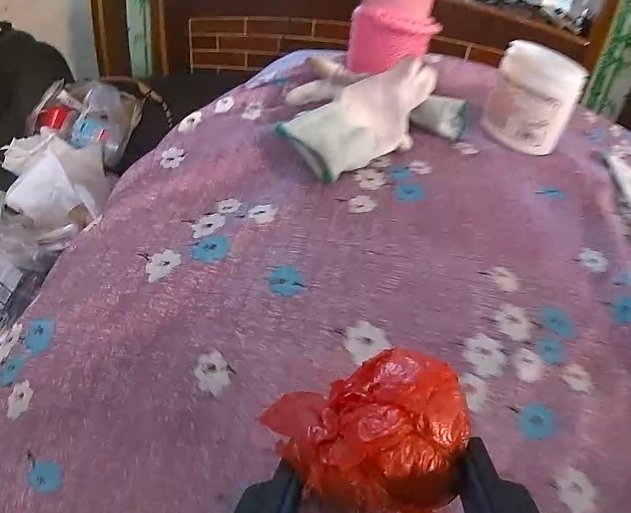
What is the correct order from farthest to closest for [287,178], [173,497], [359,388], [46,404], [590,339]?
[287,178] > [590,339] > [46,404] > [173,497] > [359,388]

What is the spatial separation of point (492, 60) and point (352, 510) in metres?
1.11

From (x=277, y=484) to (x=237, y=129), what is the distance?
310 millimetres

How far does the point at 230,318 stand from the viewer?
0.21 metres

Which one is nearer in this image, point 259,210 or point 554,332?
point 554,332

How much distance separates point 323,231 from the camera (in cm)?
26.7

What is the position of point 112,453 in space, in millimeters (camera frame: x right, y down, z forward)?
(-97, 82, 155)

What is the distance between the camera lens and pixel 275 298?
0.735ft

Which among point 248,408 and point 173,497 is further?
point 248,408

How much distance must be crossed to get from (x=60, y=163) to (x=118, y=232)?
0.64 metres

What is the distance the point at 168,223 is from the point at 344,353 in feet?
0.49

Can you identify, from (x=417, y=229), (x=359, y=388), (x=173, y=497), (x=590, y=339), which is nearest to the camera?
(x=359, y=388)

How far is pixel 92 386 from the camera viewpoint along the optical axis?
0.582ft

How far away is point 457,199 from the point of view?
30.6 cm

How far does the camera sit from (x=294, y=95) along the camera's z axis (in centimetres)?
36.9

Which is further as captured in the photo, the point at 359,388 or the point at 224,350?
the point at 224,350

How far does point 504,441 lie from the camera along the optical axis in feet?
0.54

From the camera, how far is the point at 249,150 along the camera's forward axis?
0.32m

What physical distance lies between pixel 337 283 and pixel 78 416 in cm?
15.9

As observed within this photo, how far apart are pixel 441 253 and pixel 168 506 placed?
21.5cm

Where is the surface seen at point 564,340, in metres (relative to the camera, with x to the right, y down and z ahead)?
(0.149, 0.046, 0.210)

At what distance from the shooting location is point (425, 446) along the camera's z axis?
90 millimetres

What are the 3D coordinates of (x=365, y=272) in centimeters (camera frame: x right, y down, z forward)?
(2.9, 0.9, 24.2)
